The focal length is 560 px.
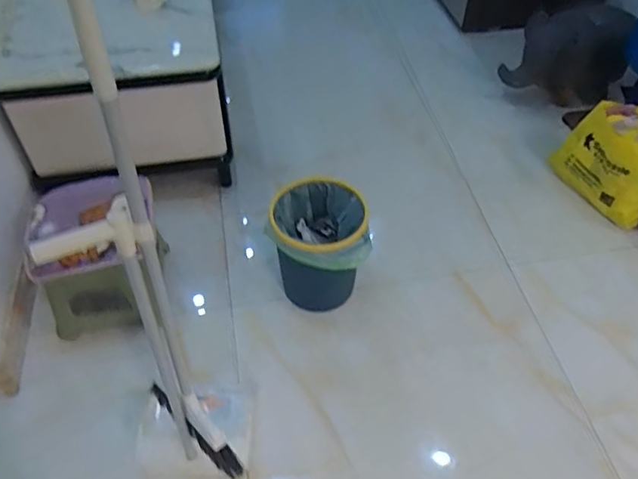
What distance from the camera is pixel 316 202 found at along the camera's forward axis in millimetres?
1459

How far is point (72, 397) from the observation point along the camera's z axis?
1.379 meters

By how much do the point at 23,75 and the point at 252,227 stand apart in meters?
0.786

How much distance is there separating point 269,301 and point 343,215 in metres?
0.345

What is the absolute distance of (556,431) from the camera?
1337mm

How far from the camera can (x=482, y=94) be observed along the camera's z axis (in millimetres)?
2112

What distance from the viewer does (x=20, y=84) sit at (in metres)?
1.586

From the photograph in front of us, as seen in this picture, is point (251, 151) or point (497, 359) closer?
point (497, 359)

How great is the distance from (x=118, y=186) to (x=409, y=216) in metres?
1.060

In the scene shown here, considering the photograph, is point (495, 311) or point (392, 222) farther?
point (392, 222)

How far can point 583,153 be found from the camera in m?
1.701

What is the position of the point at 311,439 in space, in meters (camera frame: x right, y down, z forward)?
(-0.017, 0.464, 1.294)

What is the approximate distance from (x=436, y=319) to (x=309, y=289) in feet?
1.152

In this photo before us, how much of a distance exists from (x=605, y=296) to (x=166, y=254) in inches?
50.32

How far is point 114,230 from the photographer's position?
2.187ft

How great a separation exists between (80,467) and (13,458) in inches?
6.43

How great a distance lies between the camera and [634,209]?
1678 millimetres

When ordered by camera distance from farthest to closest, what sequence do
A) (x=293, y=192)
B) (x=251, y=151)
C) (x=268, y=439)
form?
1. (x=251, y=151)
2. (x=293, y=192)
3. (x=268, y=439)

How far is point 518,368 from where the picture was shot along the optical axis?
143.3cm

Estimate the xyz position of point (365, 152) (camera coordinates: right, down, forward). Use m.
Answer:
(0.166, -0.314, 2.008)

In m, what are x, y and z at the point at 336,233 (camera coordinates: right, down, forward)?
(0.046, -0.017, 1.488)

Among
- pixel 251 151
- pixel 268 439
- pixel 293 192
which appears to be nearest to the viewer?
pixel 268 439

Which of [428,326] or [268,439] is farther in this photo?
[428,326]
